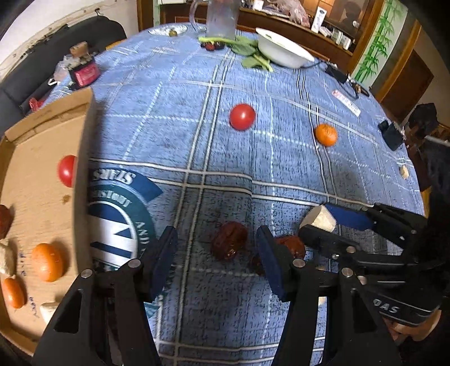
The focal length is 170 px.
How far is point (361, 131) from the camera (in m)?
0.242
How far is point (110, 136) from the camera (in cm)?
17.0
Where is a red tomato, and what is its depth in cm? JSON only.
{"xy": [242, 115], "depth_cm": 17.5}
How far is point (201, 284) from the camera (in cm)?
11.6
